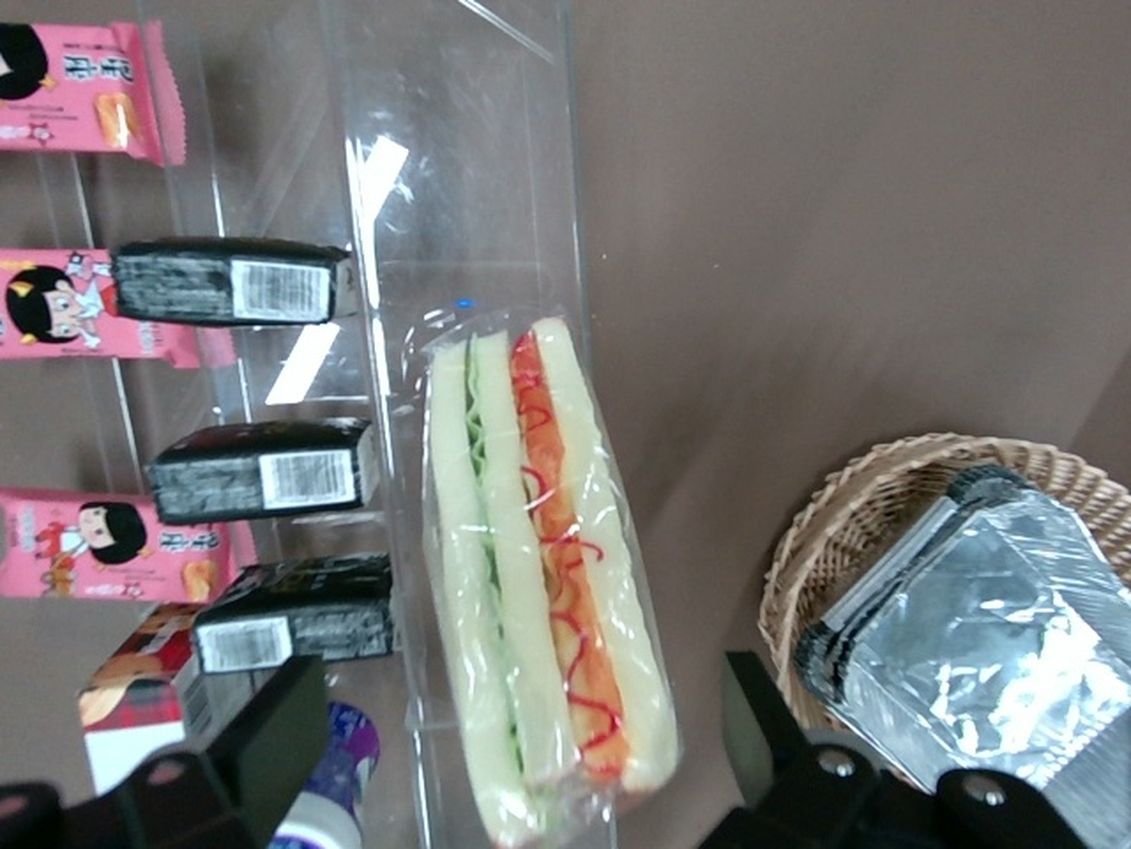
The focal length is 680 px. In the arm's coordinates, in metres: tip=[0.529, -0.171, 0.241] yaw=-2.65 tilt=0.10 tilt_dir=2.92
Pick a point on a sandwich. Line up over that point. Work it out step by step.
Sandwich: pixel (539, 584)
Going straight down, the gripper lands at: (529, 616)
Error right in the image ≈ 0.003 m
Error up in the image ≈ 0.005 m
Image right, in the arm's axes = (cos(yaw), sin(yaw)) = (cos(-2.65), sin(-2.65)) = (-0.882, -0.472)
Image up, in the arm's axes = (-sin(yaw), cos(yaw)) = (0.472, -0.882)
Move = error right * image right + error up * image up = 0.003 * (-0.882, -0.472) + 0.005 * (0.472, -0.882) = (0.000, -0.006) m
Target = tip + move = (0.529, -0.171) + (0.000, -0.006) = (0.529, -0.177) m
Length of the move = sqrt(0.000^2 + (-0.006)^2) = 0.006 m
Lined up before the move (within 0.02 m)? 0.006 < 0.02, so yes
